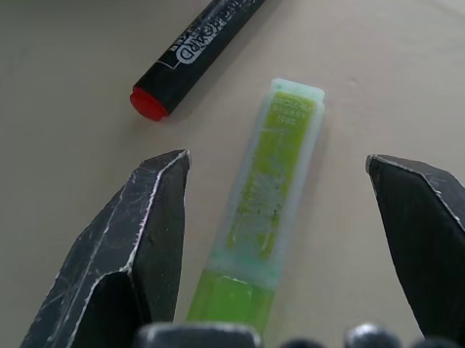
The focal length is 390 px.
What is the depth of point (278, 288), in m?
0.124
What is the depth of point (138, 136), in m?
0.149
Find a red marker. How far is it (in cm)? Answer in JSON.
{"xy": [164, 85], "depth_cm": 14.9}
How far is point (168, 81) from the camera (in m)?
0.150
